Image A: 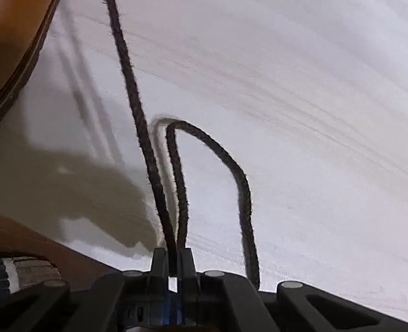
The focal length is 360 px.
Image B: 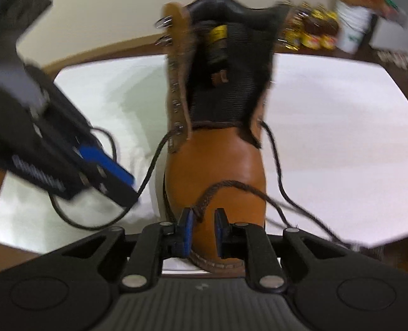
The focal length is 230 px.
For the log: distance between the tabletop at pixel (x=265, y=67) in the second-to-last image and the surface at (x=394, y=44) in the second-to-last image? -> ~15.9 cm
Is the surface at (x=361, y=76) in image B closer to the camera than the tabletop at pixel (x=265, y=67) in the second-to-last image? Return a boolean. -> False
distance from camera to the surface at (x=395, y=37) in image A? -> ~29.9 cm
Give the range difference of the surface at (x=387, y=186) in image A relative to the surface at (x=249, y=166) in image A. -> ~3.2 cm
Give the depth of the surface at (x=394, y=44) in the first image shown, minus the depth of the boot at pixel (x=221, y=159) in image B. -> 9.6 cm
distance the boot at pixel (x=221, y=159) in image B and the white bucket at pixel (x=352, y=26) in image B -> ~190.0 cm
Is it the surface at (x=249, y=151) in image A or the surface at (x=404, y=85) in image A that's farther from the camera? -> The surface at (x=404, y=85) in image A
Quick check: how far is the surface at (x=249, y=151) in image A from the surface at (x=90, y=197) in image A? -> ~9.5 cm
